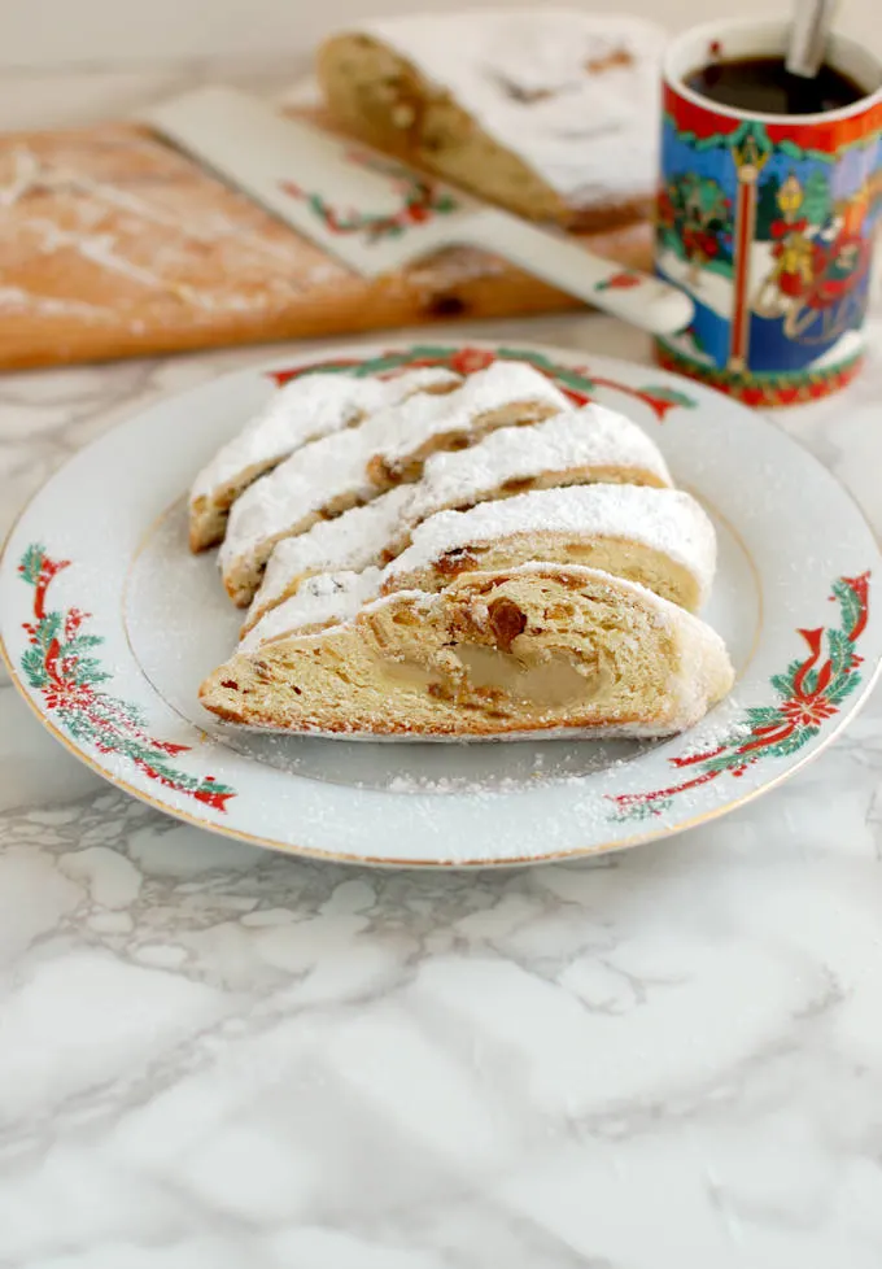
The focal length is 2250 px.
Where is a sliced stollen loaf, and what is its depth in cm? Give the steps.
Position in the image: (488, 664)
Endpoints: (204, 684), (721, 649)
Span in the image = √((721 − 204)² + (684 − 649)²) = 518 px
Physical span ≈ 14.5 cm
Distance = focal length × physical span / span in the image = 2250 × 14.5 / 518 = 63.0 cm
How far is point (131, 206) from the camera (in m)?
0.880
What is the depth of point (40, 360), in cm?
82.0
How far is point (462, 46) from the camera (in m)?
0.867
